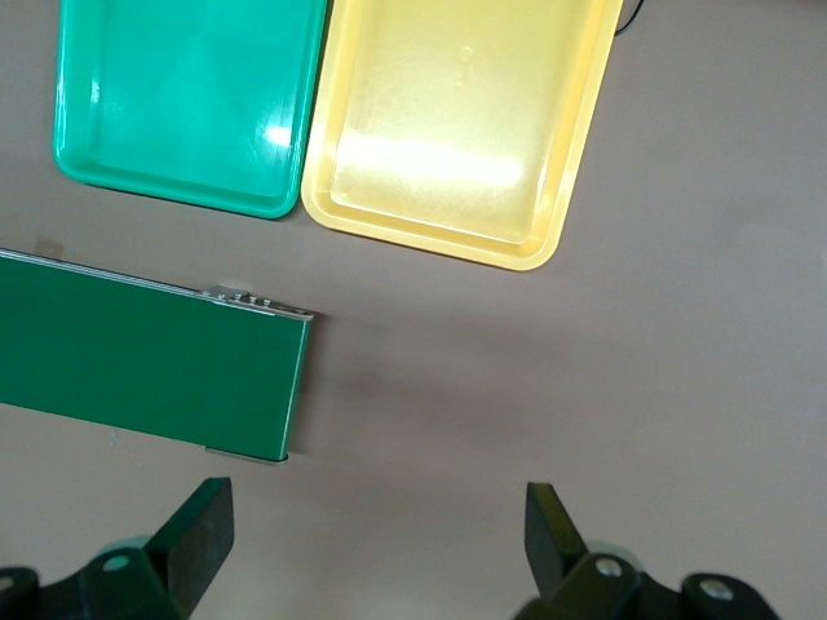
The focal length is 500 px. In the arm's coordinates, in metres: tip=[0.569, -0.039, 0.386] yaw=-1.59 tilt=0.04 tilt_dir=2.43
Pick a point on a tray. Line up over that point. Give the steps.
Tray: at (455, 103)
Spot straight below the gripper: (411, 315)
Error right in the picture ~ 0.048 m
Error up in the picture ~ 0.219 m
Picture right, in the arm's axes = (cos(yaw), sin(yaw)) = (cos(-1.59), sin(-1.59)) = (-0.019, -1.000)
Picture up, in the arm's axes = (-sin(yaw), cos(yaw)) = (1.000, -0.019)
Move = error right * picture right + error up * picture up = 0.048 * (-0.019, -1.000) + 0.219 * (1.000, -0.019) = (0.218, -0.052) m
Goal = tip + move = (0.569, -0.039) + (0.218, -0.052) = (0.787, -0.091) m
Length of the move = sqrt(0.218**2 + (-0.052)**2) = 0.224 m
Lined up already (within 0.02 m)? 0.224 >= 0.02, so no
